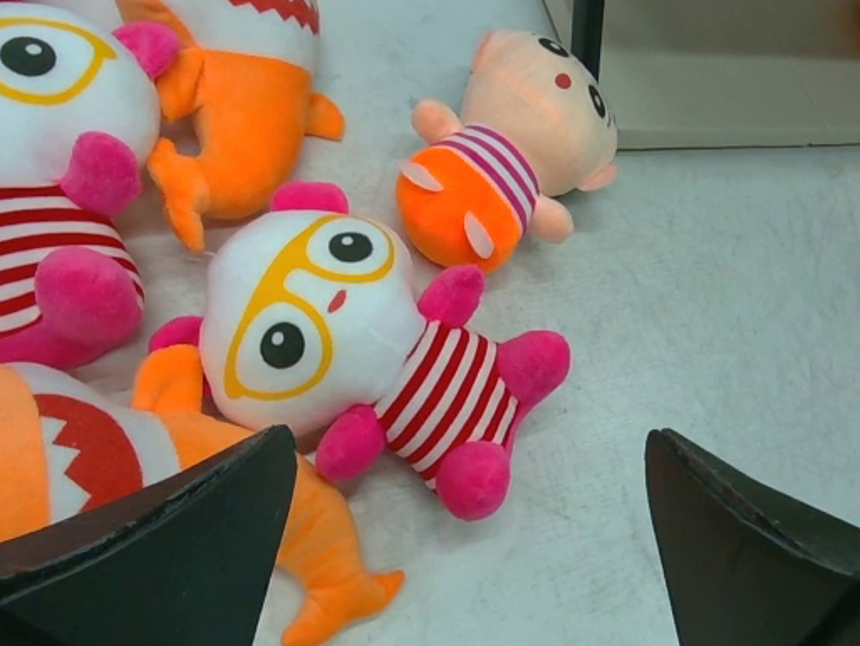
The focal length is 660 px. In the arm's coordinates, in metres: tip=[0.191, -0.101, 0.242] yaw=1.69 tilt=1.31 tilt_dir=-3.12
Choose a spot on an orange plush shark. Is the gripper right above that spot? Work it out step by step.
Orange plush shark: at (242, 12)
Where the gripper would land: (350, 550)
Offset right in the picture ≈ -0.095 m
Offset up in the picture ≈ 0.277 m
Picture right, in the arm's axes = (cos(yaw), sin(yaw)) = (cos(1.69), sin(1.69)) = (-0.119, 0.993)
Picture up, in the arm's axes = (-sin(yaw), cos(yaw)) = (-0.993, -0.119)
Move = offset right * picture right + offset up * picture up = -0.095 * (-0.119, 0.993) + 0.277 * (-0.993, -0.119) = (-0.264, -0.127) m
Target = tip + move = (0.191, -0.101) + (-0.264, -0.127) = (-0.073, -0.228) m
Length of the move = sqrt((-0.264)^2 + (-0.127)^2) = 0.293 m
Lined up (within 0.02 m)? 0.293 >= 0.02, so no
